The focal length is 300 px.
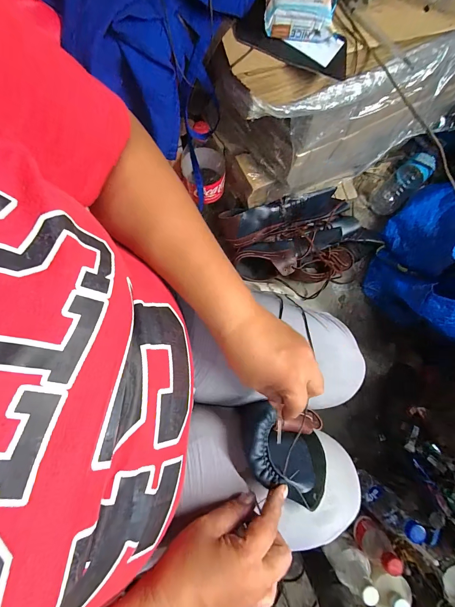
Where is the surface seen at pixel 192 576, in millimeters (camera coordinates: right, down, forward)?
(-28, 218, 239)

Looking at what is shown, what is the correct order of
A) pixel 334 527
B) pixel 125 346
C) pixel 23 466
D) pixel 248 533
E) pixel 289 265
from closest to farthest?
pixel 23 466 → pixel 125 346 → pixel 248 533 → pixel 334 527 → pixel 289 265

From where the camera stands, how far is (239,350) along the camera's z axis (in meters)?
0.273

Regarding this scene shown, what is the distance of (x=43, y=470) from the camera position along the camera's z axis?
132 millimetres

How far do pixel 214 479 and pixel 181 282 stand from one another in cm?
21.7

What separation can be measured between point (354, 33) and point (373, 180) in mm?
540

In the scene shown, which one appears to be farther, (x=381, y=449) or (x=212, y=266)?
(x=381, y=449)

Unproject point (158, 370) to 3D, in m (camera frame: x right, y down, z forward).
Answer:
(-0.052, 0.051, 0.227)

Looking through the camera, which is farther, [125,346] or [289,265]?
[289,265]

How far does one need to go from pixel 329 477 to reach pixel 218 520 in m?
0.146

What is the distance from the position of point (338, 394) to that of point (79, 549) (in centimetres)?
30.8

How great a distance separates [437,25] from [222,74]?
0.970ft

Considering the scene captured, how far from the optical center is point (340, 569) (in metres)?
0.565

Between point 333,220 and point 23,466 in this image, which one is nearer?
point 23,466

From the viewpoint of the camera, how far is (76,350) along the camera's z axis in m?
0.144

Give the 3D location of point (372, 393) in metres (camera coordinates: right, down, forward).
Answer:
(0.367, 0.228, 0.759)

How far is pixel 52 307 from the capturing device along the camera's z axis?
139 millimetres

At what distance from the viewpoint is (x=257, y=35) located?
37.0cm

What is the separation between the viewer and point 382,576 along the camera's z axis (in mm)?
576

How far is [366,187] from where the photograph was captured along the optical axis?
34.21 inches

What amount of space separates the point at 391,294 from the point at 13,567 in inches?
32.69

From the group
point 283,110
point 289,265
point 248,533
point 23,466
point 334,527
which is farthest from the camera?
point 289,265

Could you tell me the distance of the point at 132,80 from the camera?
0.372 metres
